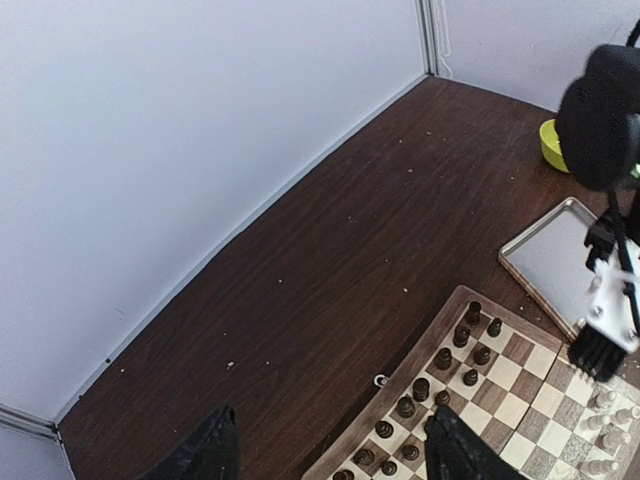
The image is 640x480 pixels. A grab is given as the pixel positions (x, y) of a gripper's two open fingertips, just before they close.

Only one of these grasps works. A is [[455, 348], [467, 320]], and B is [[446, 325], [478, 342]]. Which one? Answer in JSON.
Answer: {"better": "B", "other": "slips"}

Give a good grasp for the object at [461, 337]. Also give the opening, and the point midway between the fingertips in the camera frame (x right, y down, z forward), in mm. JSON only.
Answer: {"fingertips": [[444, 331], [478, 339]], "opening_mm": 39, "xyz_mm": [145, 94, 341]}

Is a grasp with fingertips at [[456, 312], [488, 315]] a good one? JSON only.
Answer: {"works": true}

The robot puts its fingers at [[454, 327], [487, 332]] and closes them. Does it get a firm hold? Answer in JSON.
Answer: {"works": false, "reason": "misses"}

